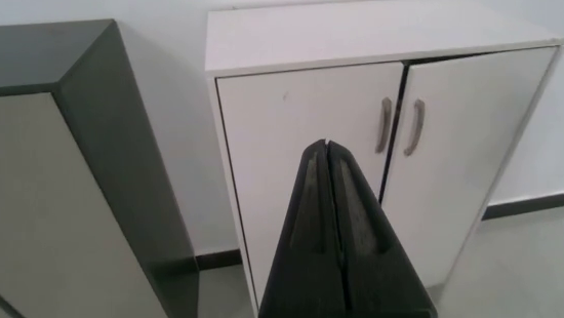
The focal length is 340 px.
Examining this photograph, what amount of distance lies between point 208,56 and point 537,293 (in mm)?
1128

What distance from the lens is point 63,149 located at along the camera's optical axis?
0.427m

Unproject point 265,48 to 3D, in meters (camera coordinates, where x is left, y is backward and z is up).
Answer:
(0.022, -0.428, 0.137)

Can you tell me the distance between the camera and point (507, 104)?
49.9 centimetres

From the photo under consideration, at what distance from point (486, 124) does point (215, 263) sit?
828 mm

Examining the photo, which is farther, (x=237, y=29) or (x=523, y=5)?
(x=523, y=5)

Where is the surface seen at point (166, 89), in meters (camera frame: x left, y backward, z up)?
(0.230, -0.689, 0.137)

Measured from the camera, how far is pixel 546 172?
42.47 inches

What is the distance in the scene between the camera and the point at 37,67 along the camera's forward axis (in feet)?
1.380

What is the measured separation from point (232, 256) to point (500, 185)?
89.5 centimetres

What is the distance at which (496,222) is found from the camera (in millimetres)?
1123

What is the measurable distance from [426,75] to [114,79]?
1.558ft

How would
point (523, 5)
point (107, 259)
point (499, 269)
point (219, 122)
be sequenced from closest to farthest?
1. point (219, 122)
2. point (107, 259)
3. point (523, 5)
4. point (499, 269)

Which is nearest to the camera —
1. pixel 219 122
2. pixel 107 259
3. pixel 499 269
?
pixel 219 122

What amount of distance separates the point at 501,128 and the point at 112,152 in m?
0.608

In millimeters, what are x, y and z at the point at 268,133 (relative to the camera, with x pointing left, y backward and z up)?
(19, -449, 32)

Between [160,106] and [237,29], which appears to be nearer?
[237,29]

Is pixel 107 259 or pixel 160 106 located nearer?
pixel 107 259

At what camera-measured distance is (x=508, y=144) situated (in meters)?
0.554

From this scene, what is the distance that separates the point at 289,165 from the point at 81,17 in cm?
43.8

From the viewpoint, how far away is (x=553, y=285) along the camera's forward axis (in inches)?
38.15

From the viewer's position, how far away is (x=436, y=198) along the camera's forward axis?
1.991 ft

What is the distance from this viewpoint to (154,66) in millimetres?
659
